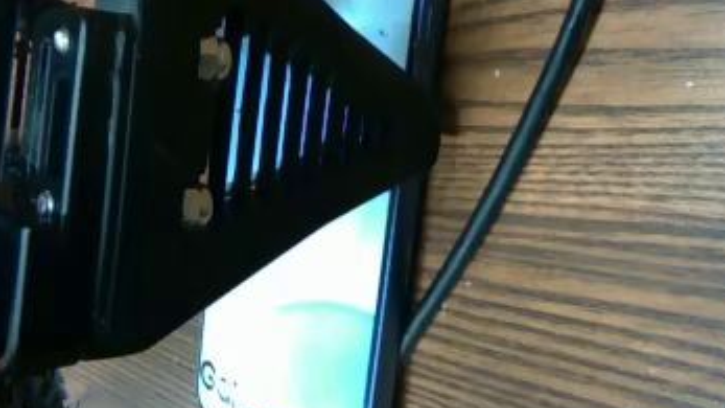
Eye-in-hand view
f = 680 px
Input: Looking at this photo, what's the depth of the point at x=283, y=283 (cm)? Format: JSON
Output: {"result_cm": 18.5}
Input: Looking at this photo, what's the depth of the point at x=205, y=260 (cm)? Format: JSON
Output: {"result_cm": 10.3}
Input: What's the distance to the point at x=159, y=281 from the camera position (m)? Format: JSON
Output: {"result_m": 0.097}
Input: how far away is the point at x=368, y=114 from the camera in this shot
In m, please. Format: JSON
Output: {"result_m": 0.129}
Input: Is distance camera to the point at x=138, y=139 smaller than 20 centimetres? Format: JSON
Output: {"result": true}
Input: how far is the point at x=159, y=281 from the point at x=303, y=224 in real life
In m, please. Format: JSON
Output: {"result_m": 0.030}
